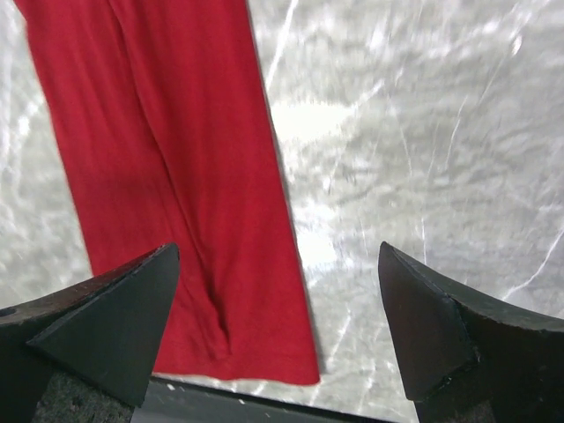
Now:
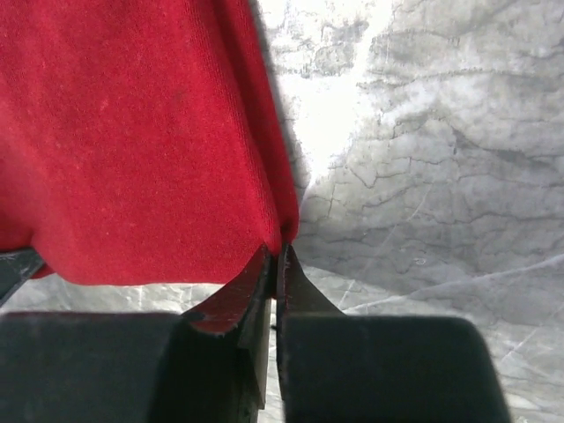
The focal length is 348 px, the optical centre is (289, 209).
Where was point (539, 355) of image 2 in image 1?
[385, 147]
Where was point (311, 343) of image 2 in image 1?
on the gripper
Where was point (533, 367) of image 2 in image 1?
[385, 157]
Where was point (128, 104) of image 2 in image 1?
[182, 48]
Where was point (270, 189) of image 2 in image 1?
[250, 79]
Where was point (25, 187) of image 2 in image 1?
[94, 119]
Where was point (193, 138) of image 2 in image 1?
[213, 59]
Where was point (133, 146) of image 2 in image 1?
[179, 71]
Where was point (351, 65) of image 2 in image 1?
[285, 20]
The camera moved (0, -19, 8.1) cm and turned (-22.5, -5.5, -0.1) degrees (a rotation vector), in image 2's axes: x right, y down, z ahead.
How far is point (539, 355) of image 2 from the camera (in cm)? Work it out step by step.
Match in image 1: (385, 147)
Lens distortion: small
Corrected for the turn = (385, 147) rotated by (22.5, 5.5, 0.1) degrees = (443, -19)
Shift in y = -19 - 355 = -374 px
Pixels from centre = -19 - 209 = -228 px
Depth = (focal length * move down - pixels from centre * move ahead) / shift = (348 * (-19) - (-228) * 8.1) / (-374) = (-6612 - (-1846.8)) / (-374) = -4765.2 / (-374) = 12.7 cm
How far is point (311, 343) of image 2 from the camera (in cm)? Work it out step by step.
Match in image 1: it moves with the camera, so can't triangulate
Estimated depth ~ 3.2 cm
